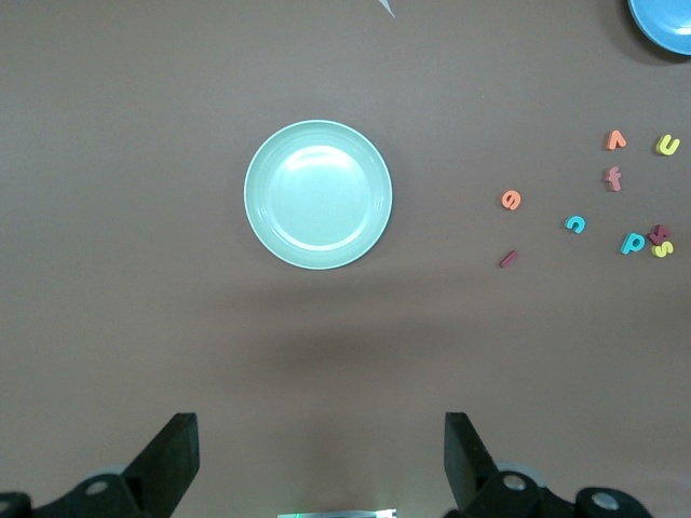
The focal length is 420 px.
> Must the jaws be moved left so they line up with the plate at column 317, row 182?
yep
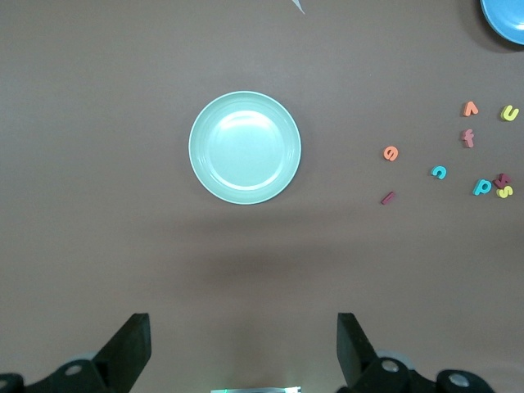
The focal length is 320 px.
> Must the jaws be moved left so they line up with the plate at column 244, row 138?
yep
